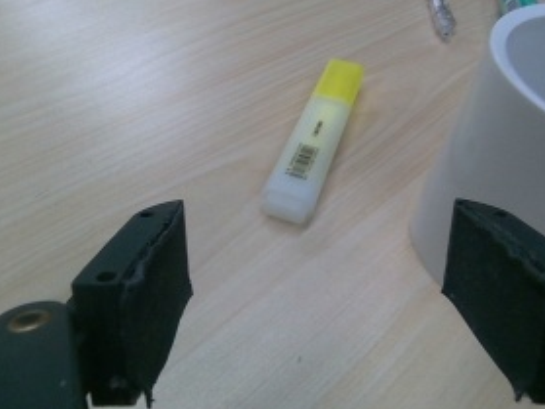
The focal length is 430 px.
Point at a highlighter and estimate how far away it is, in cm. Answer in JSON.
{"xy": [313, 141], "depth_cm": 22.2}
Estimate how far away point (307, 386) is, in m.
0.163
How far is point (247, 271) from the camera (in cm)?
19.2
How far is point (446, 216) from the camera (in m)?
0.174
